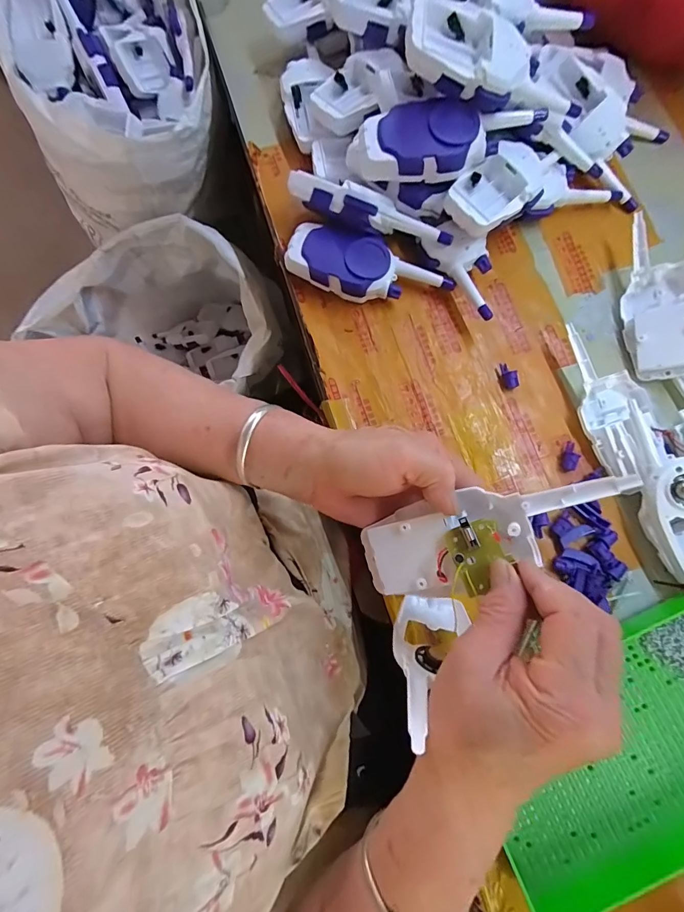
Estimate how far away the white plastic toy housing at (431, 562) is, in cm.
24.4
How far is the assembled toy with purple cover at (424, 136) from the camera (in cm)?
36.7
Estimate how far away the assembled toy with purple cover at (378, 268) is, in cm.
40.4
